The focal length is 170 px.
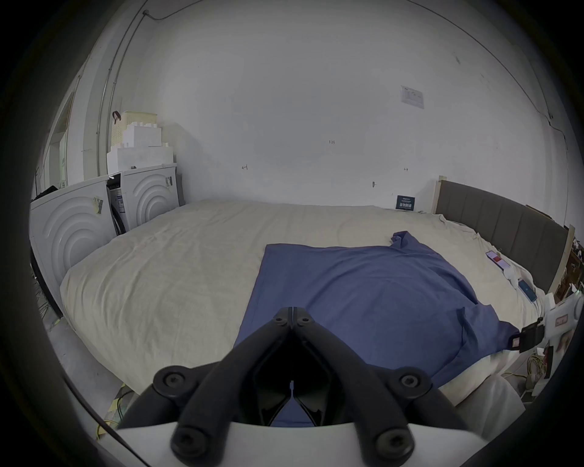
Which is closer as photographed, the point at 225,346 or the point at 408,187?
the point at 225,346

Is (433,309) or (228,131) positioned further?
(228,131)

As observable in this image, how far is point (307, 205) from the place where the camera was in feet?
3.797

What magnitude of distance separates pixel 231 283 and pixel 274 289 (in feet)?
0.355

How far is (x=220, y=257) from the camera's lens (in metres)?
0.493

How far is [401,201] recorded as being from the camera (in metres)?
1.190

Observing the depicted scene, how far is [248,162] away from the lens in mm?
1210

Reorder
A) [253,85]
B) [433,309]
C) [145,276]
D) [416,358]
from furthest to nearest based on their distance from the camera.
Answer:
[253,85] > [145,276] > [433,309] > [416,358]

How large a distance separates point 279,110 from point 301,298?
4.080ft

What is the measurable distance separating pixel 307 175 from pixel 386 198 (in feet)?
2.094

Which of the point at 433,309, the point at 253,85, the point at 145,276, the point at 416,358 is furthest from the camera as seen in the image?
the point at 253,85

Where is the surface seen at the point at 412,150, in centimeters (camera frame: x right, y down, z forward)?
(93.1, -65.2, 102.7)

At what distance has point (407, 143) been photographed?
1.013 metres

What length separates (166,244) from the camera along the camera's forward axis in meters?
0.549

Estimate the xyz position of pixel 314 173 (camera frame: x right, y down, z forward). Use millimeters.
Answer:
(156, -442, 1195)

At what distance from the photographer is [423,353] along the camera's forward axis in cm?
20.0

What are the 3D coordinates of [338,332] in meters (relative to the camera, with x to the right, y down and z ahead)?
(0.084, 0.178, 0.273)

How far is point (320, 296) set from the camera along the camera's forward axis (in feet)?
1.181

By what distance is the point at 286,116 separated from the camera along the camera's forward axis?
105.5cm

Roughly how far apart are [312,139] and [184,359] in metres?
1.305

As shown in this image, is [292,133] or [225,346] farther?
[292,133]

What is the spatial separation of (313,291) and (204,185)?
1.334 meters

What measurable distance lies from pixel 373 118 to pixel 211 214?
1.281m
